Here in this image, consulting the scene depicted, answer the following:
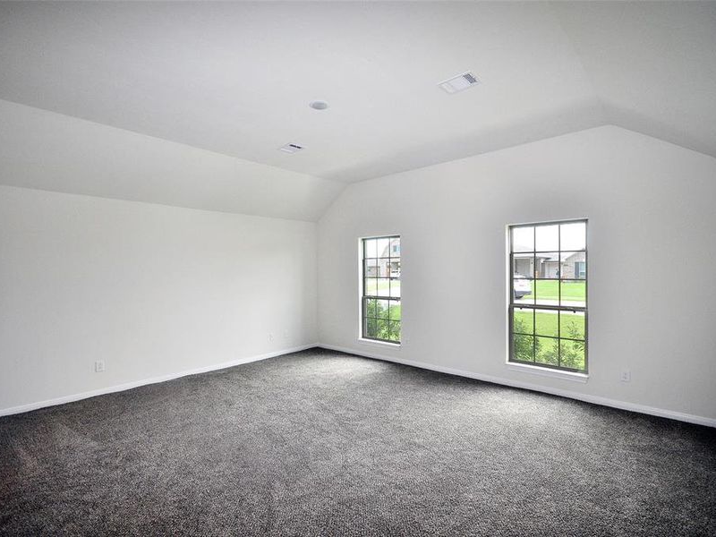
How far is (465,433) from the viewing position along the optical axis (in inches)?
139

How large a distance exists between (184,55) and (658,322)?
4588 millimetres

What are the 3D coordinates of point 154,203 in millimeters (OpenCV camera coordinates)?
(-2634, -838, 5027)

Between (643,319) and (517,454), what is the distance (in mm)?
1979

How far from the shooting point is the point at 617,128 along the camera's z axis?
13.3ft

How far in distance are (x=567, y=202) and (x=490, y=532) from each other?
344cm

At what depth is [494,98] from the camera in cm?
328

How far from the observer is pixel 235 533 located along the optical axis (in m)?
2.21

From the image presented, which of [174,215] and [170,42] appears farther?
[174,215]

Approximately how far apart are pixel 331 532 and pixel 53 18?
321cm

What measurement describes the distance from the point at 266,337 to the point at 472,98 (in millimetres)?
4641

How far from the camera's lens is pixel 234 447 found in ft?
10.6

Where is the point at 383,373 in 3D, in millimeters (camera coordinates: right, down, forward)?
(337, 1424, 5402)

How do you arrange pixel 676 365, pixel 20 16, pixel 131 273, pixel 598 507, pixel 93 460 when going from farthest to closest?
pixel 131 273, pixel 676 365, pixel 93 460, pixel 598 507, pixel 20 16

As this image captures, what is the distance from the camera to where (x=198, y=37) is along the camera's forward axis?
2252 millimetres

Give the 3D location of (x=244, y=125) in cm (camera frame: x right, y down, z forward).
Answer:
(-107, -135, 371)

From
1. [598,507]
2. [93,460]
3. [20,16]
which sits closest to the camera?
[20,16]

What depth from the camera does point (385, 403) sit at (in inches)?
169

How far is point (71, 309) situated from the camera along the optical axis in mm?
4314

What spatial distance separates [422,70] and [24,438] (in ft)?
14.5

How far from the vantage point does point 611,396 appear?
4.18m

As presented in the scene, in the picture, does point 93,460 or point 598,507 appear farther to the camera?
point 93,460
